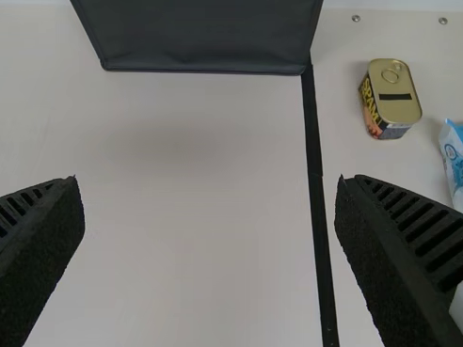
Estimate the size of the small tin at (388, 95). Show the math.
True size ≈ 10.8 cm
Opposite edges: (381, 59), (397, 137)
Apparent size = sqrt((397 - 381)^2 + (137 - 59)^2) = 80 px
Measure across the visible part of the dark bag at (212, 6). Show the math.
True size ≈ 29.5 cm
Opposite edges: (73, 6), (320, 6)
Apparent size = 320 - 73 = 247 px
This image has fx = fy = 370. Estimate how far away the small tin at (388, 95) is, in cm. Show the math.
Depth = focal length * true size / apparent size = 370 * 10.8 / 80 = 50.0 cm
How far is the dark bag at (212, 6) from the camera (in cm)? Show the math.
Depth = focal length * true size / apparent size = 370 * 29.5 / 247 = 44.2 cm
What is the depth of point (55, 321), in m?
0.397
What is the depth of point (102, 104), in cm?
51.5
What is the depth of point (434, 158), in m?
0.487
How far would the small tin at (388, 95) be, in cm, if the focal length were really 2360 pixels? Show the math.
Depth = focal length * true size / apparent size = 2360 * 10.8 / 80 = 318.6 cm
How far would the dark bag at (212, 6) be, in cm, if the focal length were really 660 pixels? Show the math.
Depth = focal length * true size / apparent size = 660 * 29.5 / 247 = 78.8 cm
